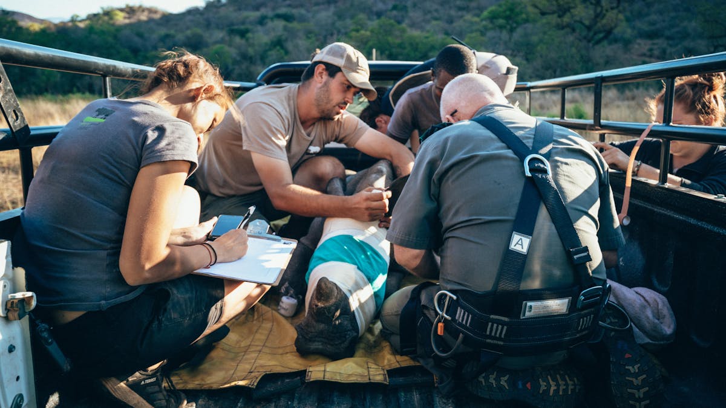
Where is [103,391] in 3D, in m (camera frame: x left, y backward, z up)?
(0.99, -1.99, -0.72)

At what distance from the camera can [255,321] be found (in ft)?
9.55

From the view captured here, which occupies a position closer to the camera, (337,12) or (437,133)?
(437,133)

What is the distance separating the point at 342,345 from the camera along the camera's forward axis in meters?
2.40

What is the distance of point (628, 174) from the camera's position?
2.48 metres

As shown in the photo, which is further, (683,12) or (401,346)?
(683,12)

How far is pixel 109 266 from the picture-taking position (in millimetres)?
1849

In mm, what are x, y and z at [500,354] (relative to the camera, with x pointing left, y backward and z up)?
(-518, -1966, -567)

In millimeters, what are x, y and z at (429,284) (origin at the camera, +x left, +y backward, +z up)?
(-305, -2381, -367)

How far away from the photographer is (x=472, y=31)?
110 ft

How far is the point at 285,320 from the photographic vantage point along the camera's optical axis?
9.37ft

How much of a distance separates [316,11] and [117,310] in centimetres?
4592

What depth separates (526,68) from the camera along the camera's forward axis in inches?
1021

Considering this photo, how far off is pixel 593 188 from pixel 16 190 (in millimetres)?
7020

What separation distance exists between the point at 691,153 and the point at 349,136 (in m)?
2.11

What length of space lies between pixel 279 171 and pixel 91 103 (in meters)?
1.27

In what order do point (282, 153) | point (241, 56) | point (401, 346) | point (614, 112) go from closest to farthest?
point (401, 346) → point (282, 153) → point (614, 112) → point (241, 56)

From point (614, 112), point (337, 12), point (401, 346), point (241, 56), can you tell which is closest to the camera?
point (401, 346)

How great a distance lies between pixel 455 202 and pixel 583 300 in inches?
22.8

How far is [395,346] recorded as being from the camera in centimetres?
251

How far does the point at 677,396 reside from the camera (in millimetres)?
2062

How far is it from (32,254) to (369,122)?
362cm

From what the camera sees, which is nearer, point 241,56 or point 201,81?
point 201,81
